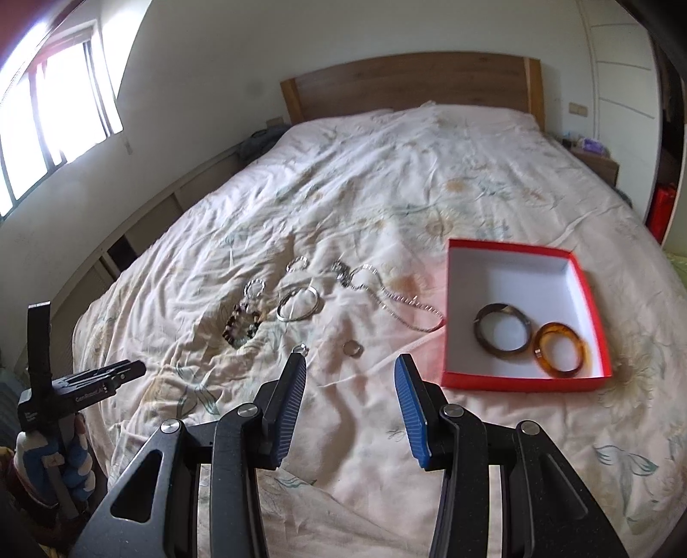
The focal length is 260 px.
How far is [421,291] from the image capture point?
1.183 ft

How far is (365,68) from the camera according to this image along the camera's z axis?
131.8cm

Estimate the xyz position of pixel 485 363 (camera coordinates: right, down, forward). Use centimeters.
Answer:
(15.0, 7.8, 25.8)

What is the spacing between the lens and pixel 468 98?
1.256m

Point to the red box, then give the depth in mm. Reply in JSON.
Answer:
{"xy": [515, 380], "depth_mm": 205}

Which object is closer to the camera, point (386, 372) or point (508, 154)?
point (386, 372)

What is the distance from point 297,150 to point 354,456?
1.401m

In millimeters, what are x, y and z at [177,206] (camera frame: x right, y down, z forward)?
(-1142, -571, 1412)

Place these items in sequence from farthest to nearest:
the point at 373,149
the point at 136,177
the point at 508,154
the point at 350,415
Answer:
the point at 136,177 → the point at 373,149 → the point at 508,154 → the point at 350,415

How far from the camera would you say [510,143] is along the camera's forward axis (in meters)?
0.825

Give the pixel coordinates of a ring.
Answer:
(353, 348)

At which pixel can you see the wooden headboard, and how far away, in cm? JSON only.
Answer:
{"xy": [407, 81], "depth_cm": 131.2}

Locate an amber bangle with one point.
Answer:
[561,350]

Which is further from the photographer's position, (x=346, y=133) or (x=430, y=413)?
(x=346, y=133)

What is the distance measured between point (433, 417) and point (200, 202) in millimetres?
1271

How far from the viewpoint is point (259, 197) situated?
0.800 m

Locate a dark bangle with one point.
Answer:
[502,334]

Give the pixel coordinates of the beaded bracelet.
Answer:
(241, 327)

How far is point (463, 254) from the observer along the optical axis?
0.357 metres

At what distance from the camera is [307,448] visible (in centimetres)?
23.2

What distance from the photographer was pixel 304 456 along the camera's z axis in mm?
226

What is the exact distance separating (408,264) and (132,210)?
5.217 feet

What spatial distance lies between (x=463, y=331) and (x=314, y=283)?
238 millimetres
